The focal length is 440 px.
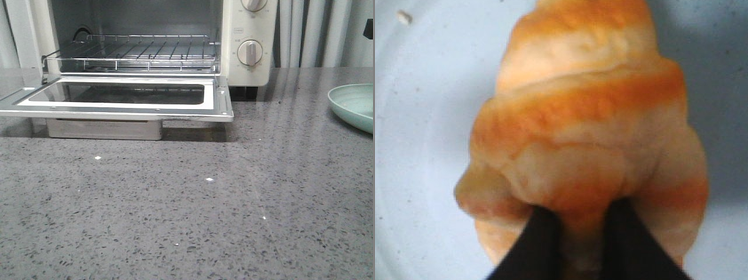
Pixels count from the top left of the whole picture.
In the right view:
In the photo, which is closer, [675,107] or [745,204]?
[675,107]

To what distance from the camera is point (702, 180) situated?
4.83 inches

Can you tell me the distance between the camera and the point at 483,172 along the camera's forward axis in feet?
0.403

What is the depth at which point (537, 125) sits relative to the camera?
113 millimetres

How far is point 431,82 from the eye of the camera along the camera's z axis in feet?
0.492

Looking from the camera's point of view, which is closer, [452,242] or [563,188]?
[563,188]

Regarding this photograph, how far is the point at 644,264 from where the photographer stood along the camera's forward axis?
82mm

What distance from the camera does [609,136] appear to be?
0.110 metres

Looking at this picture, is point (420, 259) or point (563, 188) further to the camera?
point (420, 259)

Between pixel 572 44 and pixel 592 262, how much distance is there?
0.182 feet

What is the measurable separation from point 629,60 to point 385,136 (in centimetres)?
9.2

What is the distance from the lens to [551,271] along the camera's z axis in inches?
3.43

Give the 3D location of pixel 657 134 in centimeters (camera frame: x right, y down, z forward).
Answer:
(2.6, -0.1, 11.6)

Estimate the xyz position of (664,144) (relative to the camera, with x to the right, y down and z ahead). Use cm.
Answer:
(2.8, 0.1, 11.8)

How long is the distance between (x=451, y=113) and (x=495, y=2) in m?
0.041

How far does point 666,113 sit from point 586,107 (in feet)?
0.075

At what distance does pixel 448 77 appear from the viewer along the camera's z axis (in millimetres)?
149
